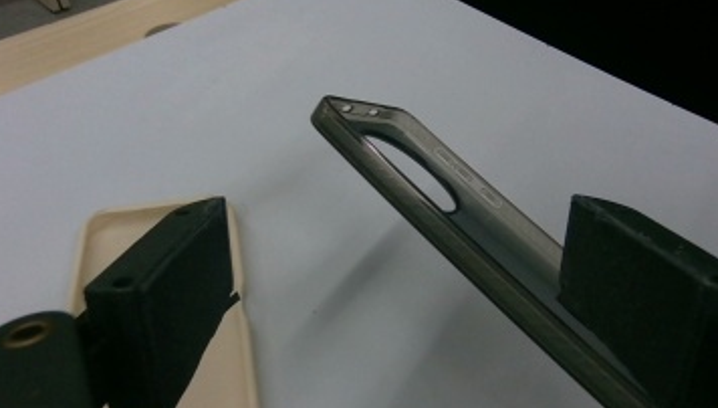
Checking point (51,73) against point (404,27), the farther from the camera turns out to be point (404,27).
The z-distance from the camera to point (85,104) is 0.30 metres.
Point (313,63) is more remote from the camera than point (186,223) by 0.28 metres.
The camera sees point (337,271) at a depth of 0.25 metres.
